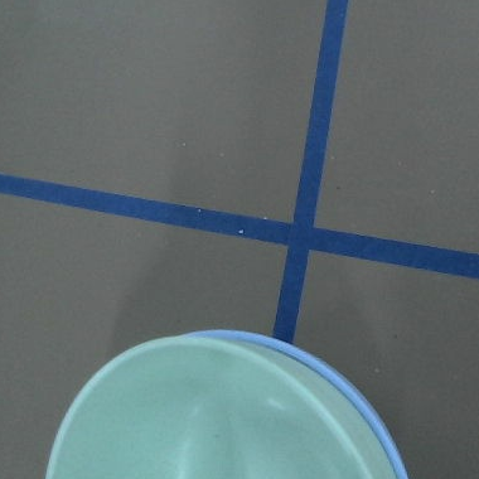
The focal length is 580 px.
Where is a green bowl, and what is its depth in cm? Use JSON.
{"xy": [225, 416], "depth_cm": 23.7}
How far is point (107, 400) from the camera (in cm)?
21.2
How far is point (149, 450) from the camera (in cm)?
23.1
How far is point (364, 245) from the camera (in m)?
0.249
